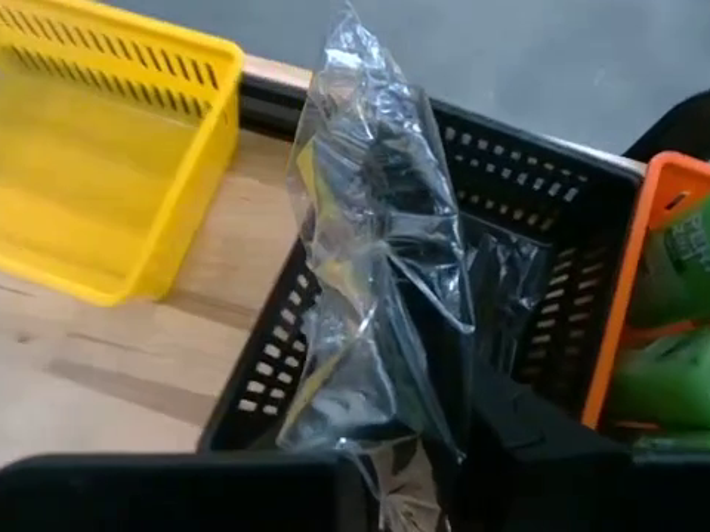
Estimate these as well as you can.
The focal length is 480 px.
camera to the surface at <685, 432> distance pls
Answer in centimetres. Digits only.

13.7

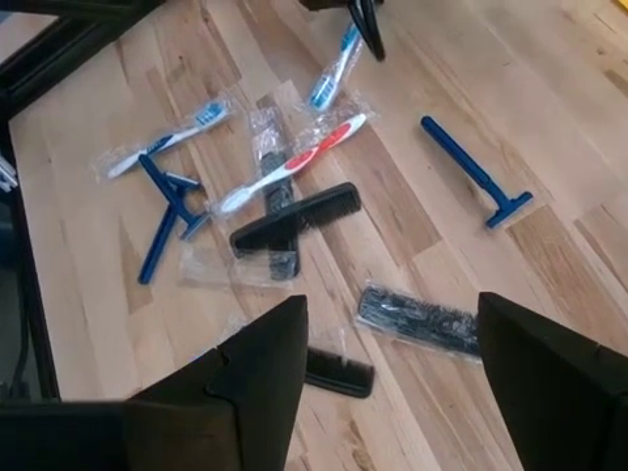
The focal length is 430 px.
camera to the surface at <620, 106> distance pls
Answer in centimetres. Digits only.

30.3

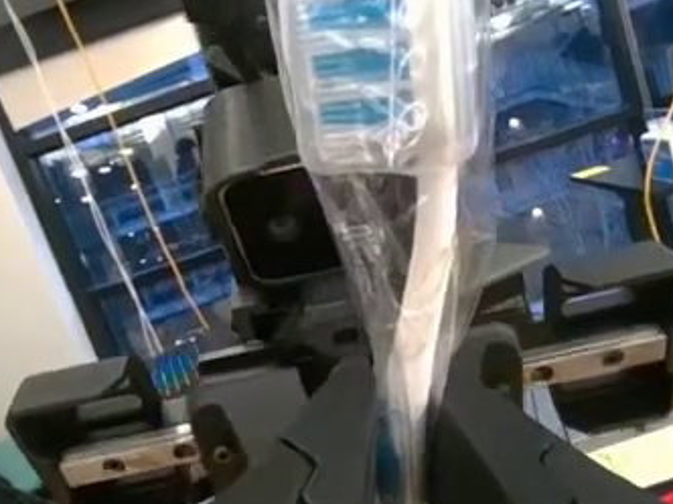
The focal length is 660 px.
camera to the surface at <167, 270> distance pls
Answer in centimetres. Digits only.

367.4

